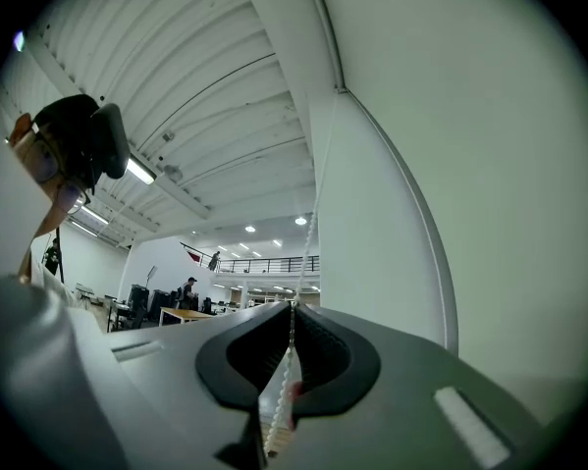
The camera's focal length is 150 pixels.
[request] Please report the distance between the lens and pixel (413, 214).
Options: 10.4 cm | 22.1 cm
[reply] 22.1 cm
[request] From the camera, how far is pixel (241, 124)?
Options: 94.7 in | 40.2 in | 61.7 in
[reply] 40.2 in
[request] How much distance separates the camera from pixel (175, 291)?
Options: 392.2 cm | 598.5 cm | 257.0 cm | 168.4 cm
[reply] 392.2 cm
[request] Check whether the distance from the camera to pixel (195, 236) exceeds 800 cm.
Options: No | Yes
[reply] No
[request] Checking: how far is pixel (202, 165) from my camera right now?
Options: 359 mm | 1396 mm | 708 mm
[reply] 1396 mm
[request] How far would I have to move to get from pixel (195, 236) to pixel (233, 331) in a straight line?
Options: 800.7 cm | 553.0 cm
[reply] 553.0 cm
